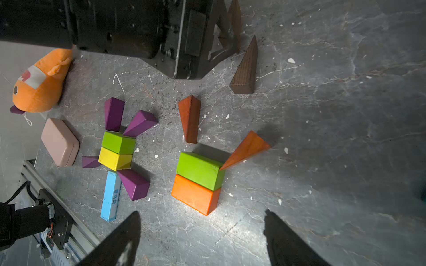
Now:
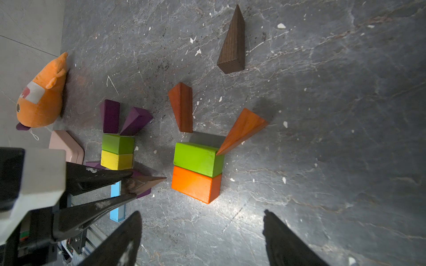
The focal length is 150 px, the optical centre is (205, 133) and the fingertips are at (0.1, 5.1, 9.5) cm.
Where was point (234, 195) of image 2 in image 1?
[231, 209]
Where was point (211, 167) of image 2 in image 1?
[213, 181]
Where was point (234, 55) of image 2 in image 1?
[246, 80]
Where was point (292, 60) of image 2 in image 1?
[298, 93]
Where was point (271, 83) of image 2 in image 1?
[277, 110]
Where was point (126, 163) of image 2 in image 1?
[125, 163]
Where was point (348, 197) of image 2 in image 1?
[336, 225]
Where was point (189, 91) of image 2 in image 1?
[198, 104]
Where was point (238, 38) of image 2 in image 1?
[252, 65]
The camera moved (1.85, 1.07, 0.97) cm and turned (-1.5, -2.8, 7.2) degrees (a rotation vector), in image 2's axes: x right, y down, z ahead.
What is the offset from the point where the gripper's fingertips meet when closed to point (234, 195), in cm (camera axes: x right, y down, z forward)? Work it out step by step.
In image 1: (231, 209)
Lens distortion: small
Corrected for the turn = (231, 209) rotated by (1.5, 2.8, -7.2) degrees = (247, 201)
Parallax in x = 247 - 234 = 13 px
Pixels from centre = 247 - 205 = 42 px
Depth = (focal length · move right - pixels from centre · move ahead) / parallax = (150 · 1.85 - 42 · 0.97) / 13 = (277.5 - 40.74) / 13 = 236.76 / 13 = 18.2 cm
Right of the camera ≈ 3.6 cm
Down from the camera ≈ 7.1 cm
Offset = (right, down, depth) - fingertips = (3.6, 7.1, 18.2) - (0.1, 5.1, 9.5) = (3.5, 2.0, 8.7) cm
Between the fingers? no
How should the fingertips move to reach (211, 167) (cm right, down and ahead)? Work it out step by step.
In image 1: (213, 181)
Lens distortion: small
Corrected for the turn = (213, 181) rotated by (1.5, 2.8, -7.2) degrees = (226, 175)
Parallax in x = 226 - 211 = 15 px
Pixels from centre = 226 - 205 = 21 px
Depth = (focal length · move right - pixels from centre · move ahead) / parallax = (150 · 1.85 - 21 · 0.97) / 15 = (277.5 - 20.37) / 15 = 257.13 / 15 = 17.1 cm
Right of the camera ≈ 0.7 cm
Down from the camera ≈ 3.7 cm
Offset = (right, down, depth) - fingertips = (0.7, 3.7, 17.1) - (0.1, 5.1, 9.5) = (0.6, -1.4, 7.6) cm
Between the fingers? no
